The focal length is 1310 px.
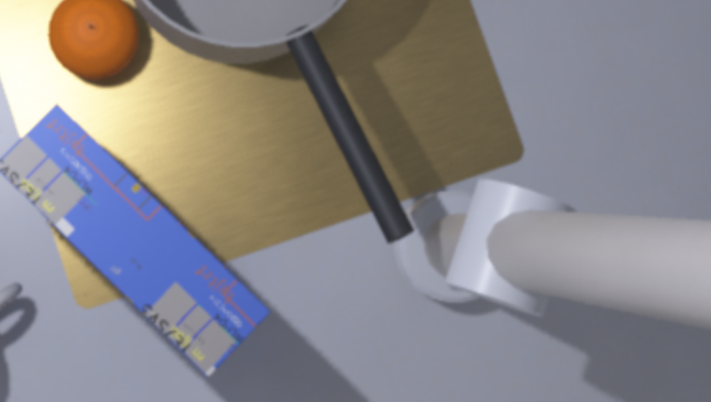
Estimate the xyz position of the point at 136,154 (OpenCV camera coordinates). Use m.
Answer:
(-0.180, -0.037, 1.065)

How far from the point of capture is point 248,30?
3.534 ft

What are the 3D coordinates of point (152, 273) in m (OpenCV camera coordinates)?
(-0.139, 0.050, 0.897)

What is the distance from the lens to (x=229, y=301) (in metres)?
0.904

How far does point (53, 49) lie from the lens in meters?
1.012

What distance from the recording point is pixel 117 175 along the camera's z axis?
89.5cm

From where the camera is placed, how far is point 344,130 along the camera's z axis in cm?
96.0

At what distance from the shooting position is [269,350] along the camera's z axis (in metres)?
1.076

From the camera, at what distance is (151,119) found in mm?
1067

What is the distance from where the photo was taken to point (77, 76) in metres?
1.027

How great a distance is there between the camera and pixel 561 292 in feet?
2.585

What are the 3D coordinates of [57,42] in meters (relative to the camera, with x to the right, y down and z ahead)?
(-0.233, -0.124, 1.003)
